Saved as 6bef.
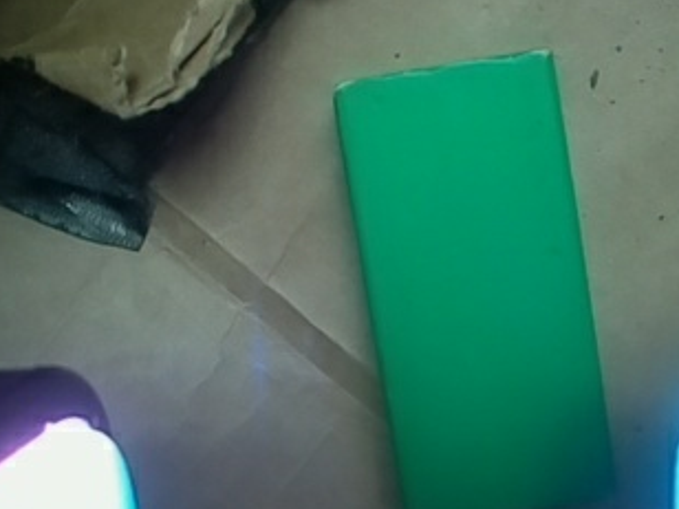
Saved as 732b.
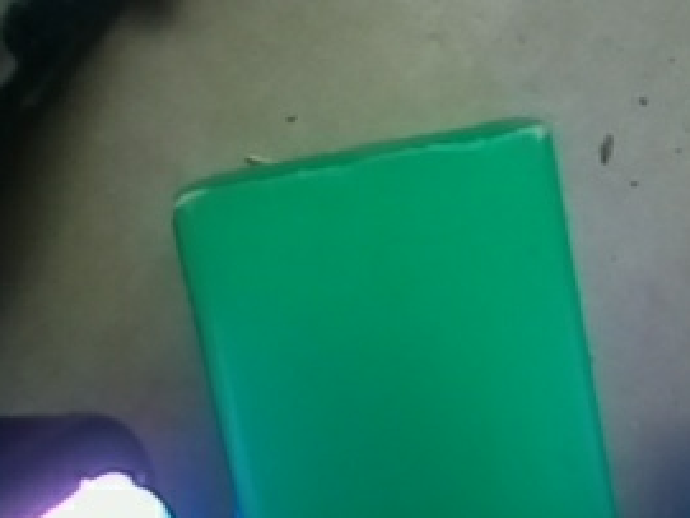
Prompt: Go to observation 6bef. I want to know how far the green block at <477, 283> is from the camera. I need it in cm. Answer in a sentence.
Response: That's 13.0 cm.

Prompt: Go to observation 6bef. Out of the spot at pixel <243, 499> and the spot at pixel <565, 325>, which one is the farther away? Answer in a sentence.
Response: It's the spot at pixel <243, 499>.

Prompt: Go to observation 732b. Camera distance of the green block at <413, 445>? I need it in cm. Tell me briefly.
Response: Around 9.2 cm.

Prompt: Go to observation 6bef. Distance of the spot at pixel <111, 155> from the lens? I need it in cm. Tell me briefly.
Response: About 14.0 cm from the camera.

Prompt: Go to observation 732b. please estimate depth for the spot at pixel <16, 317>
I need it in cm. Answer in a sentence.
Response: The depth is 10.7 cm.

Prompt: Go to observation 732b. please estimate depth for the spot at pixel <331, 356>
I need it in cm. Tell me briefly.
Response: About 9.1 cm from the camera.

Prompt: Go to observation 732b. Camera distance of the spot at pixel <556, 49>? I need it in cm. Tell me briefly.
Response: About 10.2 cm from the camera.

